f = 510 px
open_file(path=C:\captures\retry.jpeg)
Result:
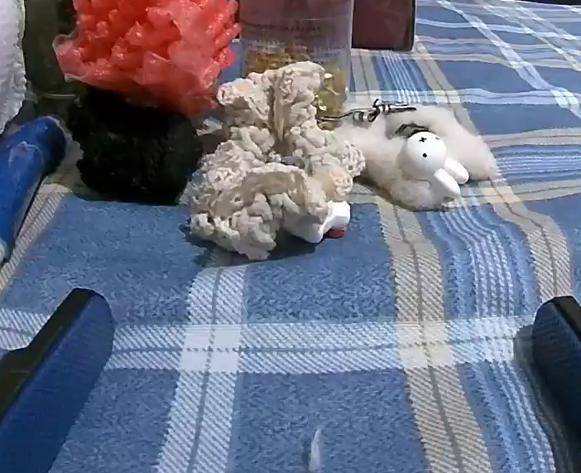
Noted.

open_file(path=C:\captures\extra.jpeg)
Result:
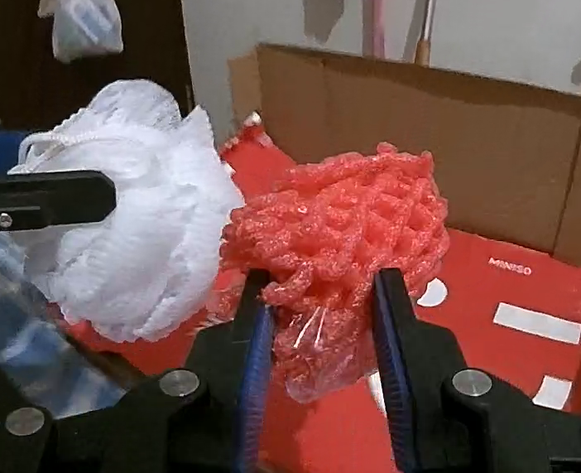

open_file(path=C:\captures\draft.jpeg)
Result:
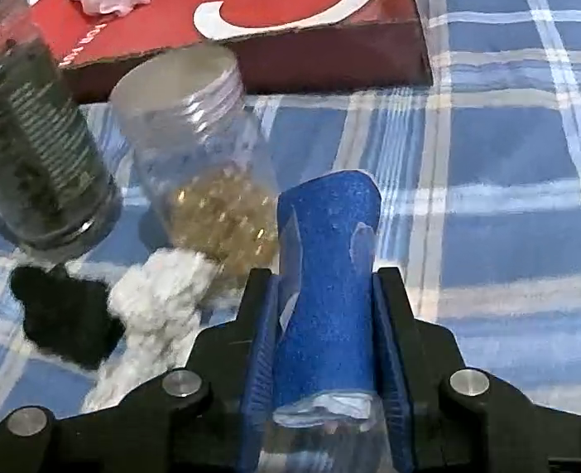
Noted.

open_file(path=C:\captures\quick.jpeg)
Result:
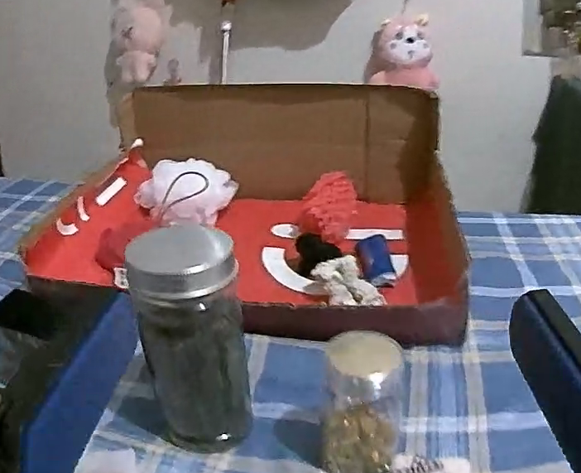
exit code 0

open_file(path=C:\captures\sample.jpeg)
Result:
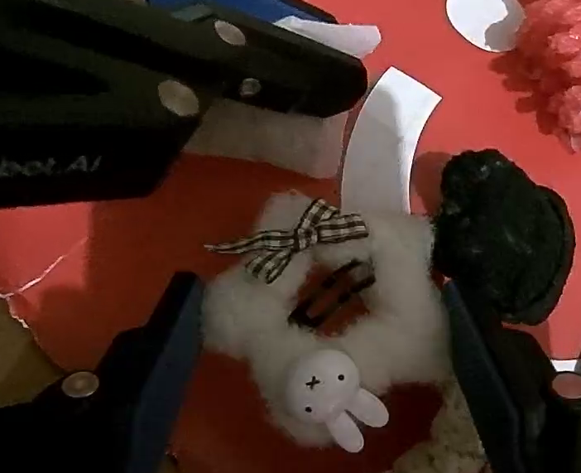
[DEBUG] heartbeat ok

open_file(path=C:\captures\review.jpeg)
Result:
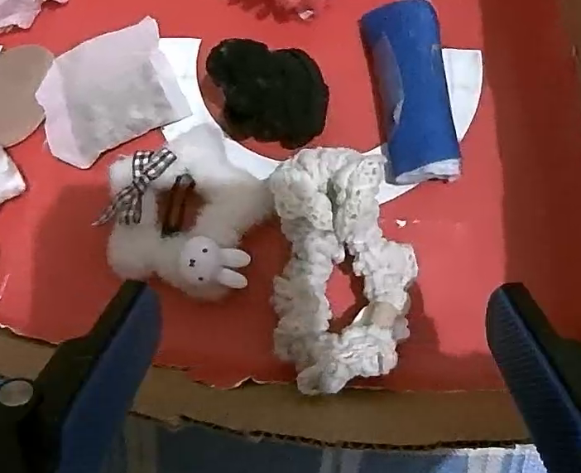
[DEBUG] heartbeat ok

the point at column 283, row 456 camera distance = 15.5 centimetres
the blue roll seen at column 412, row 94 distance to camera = 17.0 centimetres
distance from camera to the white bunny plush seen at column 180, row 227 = 17.0 centimetres
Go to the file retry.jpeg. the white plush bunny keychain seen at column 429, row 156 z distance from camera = 14.9 centimetres
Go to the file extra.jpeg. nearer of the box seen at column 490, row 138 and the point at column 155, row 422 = the point at column 155, row 422
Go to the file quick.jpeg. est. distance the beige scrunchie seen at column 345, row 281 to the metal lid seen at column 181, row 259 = 19.2 centimetres
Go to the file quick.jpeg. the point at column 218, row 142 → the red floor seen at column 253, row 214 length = 9.7 centimetres
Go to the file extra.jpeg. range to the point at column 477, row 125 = 35.4 centimetres
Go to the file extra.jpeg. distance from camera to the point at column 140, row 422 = 7.4 centimetres
